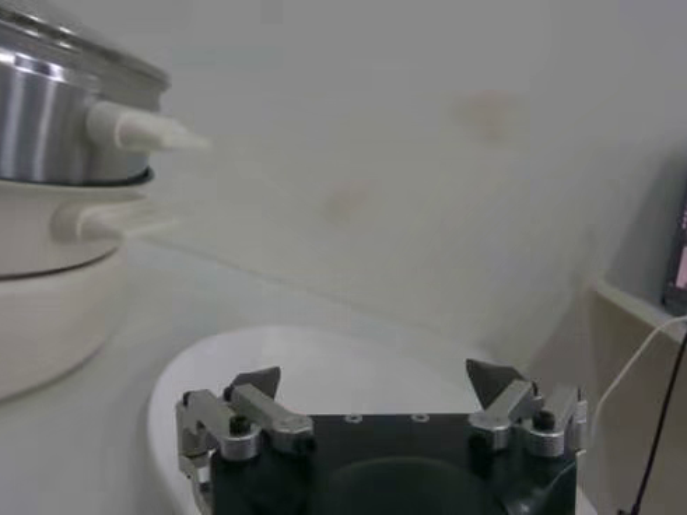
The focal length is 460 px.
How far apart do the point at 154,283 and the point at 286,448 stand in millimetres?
443

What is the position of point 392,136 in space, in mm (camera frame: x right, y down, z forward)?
(70, -172, 659)

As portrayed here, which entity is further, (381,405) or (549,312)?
(549,312)

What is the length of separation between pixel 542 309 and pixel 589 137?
26.6 cm

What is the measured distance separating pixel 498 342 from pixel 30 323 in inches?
24.67

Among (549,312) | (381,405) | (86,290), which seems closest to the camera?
(86,290)

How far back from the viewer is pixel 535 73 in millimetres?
645

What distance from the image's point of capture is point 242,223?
674 mm

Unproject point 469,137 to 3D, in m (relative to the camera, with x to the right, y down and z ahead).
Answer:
(0.181, -0.172, 0.661)

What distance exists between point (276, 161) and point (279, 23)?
0.185 m

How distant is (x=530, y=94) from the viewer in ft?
2.133

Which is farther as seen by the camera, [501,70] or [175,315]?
[501,70]

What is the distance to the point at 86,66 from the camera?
0.847 feet

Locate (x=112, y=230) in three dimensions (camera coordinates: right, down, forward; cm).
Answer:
(-13.8, -1.6, 27.9)

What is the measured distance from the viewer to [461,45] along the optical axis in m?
0.637

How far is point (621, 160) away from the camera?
67.1cm

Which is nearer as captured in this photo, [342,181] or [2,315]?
[2,315]

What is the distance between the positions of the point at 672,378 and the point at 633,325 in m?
0.123

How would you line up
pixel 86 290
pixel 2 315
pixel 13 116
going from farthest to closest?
pixel 86 290 > pixel 2 315 > pixel 13 116

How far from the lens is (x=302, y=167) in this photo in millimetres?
664

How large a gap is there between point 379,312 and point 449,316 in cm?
11.0

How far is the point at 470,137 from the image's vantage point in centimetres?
66.1

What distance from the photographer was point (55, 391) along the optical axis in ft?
1.047
